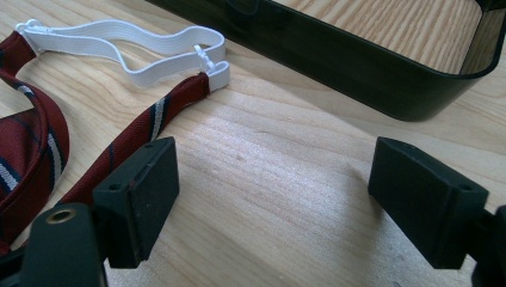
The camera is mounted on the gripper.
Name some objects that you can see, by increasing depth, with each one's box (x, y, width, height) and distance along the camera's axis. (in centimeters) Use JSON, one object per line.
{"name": "dark green tray", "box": [149, 0, 357, 121], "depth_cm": 10.3}
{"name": "red striped necktie", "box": [0, 31, 216, 225], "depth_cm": 10.6}

